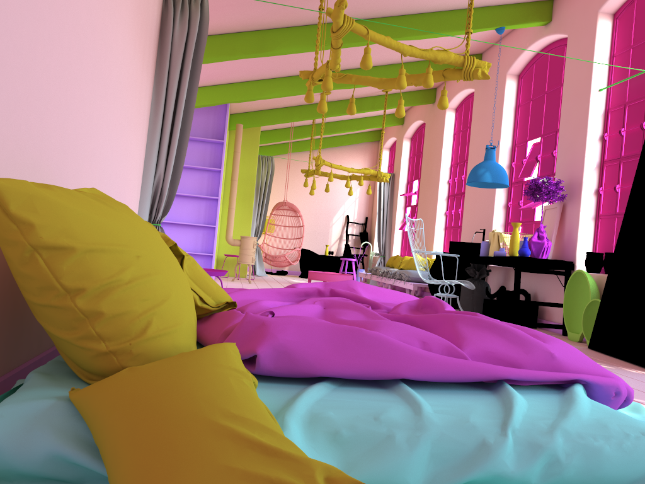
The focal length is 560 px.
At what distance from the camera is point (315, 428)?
151cm

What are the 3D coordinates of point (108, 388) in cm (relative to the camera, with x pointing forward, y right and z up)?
(135, -52, -34)

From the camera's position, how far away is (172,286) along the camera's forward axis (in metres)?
1.72

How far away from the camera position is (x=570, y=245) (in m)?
6.23

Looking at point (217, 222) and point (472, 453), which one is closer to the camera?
point (472, 453)

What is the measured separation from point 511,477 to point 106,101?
8.96 feet

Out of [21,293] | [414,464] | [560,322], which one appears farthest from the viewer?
[560,322]

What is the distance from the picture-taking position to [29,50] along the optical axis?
193 centimetres

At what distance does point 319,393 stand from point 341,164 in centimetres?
1368

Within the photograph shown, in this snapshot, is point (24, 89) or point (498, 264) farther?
point (498, 264)

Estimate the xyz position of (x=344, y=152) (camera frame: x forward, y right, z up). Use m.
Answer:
(15.09, 0.59, 2.58)

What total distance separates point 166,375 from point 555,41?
24.6ft

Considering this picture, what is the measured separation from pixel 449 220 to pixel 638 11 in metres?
5.02

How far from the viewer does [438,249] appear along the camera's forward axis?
1046cm

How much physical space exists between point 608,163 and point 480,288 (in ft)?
7.35

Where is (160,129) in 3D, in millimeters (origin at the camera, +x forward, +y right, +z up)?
(4614, -1334, 982)

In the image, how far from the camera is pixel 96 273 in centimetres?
151

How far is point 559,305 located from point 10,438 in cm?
578

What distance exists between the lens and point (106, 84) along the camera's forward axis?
3058mm

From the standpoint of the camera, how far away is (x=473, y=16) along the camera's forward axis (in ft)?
22.7

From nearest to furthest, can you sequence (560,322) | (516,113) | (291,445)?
1. (291,445)
2. (560,322)
3. (516,113)

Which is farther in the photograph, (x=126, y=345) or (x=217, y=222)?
(x=217, y=222)

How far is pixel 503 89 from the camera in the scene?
8.21 metres
